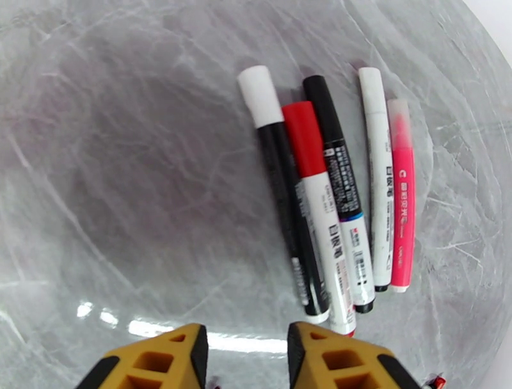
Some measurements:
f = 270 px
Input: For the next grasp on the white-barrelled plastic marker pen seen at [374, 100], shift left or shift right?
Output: Right
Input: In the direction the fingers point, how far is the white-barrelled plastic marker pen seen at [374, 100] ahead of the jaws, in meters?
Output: 0.097m
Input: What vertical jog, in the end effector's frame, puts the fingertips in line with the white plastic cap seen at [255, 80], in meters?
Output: Up: 0.081m
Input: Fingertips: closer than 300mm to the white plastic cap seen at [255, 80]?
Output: Yes
